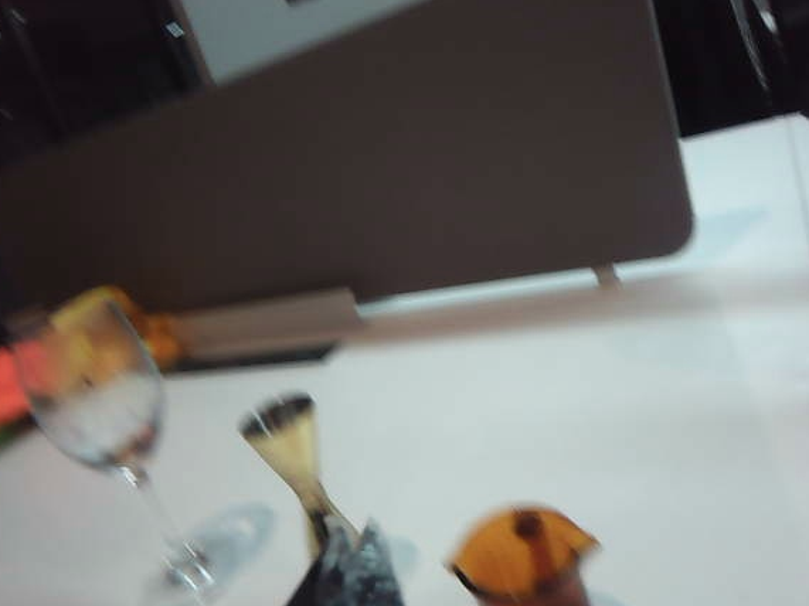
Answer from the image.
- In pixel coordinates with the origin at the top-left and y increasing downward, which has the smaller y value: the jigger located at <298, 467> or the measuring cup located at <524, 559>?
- The jigger.
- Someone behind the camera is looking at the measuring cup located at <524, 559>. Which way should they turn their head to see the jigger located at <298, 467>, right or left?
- Left.
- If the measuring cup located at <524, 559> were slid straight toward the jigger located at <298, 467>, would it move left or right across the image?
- Left.
